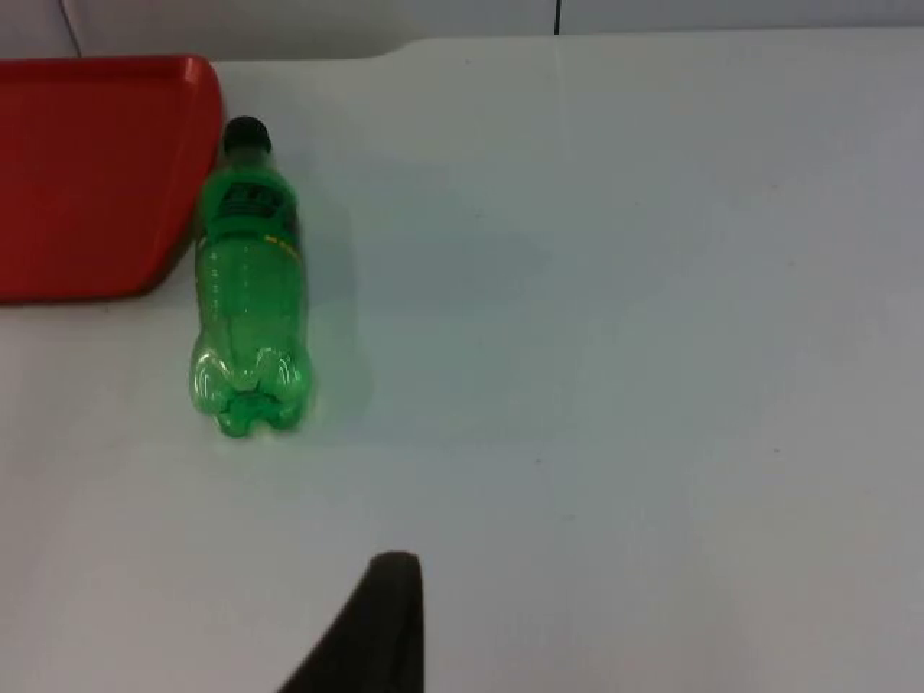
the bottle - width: 6 centimetres
